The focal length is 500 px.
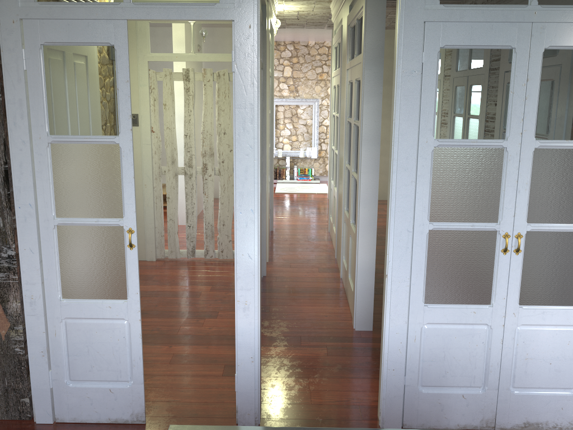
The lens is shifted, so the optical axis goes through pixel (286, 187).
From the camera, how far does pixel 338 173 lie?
551cm

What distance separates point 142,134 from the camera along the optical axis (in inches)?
209

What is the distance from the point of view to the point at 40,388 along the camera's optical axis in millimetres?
2745

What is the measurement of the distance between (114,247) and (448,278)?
1777mm

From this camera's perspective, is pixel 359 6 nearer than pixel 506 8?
No

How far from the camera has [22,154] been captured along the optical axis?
2.51 metres

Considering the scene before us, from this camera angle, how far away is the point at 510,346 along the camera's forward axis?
2.67m

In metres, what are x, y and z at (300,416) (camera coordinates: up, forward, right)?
(-1.33, 2.87, 0.08)

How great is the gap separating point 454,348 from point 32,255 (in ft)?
7.58

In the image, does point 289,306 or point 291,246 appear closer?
point 289,306

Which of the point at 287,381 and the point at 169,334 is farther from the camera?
the point at 169,334

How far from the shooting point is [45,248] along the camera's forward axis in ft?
8.58

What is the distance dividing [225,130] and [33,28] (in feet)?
9.80

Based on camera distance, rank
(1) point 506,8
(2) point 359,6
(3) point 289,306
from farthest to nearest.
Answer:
(3) point 289,306
(2) point 359,6
(1) point 506,8

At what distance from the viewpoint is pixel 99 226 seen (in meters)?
2.60

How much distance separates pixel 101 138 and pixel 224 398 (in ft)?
5.64

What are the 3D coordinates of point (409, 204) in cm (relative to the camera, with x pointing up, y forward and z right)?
(-9, 253, 63)

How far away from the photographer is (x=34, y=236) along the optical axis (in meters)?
2.59

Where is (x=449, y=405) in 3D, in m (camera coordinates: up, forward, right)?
(-1.20, 2.74, 0.90)

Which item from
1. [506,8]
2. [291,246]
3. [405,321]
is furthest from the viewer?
[291,246]

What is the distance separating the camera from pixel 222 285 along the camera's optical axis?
485 cm

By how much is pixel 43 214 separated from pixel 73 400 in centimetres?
106

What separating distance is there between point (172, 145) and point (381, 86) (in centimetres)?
264
